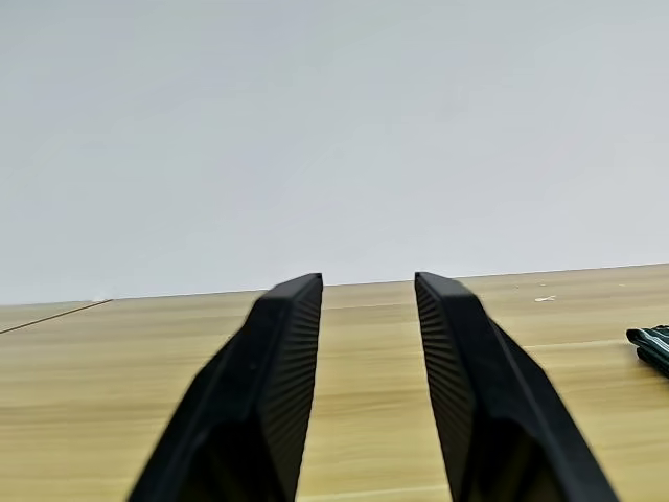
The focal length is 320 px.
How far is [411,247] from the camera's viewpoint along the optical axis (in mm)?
604

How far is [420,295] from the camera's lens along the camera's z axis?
8.9cm

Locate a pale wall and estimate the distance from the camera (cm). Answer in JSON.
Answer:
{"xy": [335, 136], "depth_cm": 55.5}

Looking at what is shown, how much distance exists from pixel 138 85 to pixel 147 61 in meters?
0.04

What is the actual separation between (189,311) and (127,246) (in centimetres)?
17.6

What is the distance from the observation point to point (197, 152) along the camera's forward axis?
560 mm

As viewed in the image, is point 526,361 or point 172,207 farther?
point 172,207

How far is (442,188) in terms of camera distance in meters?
0.58

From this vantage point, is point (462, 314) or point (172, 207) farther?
point (172, 207)

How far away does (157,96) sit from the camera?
540mm

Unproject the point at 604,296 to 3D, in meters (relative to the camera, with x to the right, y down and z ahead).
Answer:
(0.427, 0.047, 0.516)

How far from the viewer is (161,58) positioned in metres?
0.53

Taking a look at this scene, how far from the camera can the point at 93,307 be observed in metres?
0.63

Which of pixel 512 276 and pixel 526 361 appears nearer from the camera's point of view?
pixel 526 361

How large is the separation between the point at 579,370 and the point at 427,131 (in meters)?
0.43

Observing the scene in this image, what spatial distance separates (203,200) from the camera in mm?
579

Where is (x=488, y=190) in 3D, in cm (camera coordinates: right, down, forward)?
(26.5, -14.0, 57.7)

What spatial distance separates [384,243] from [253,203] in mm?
255
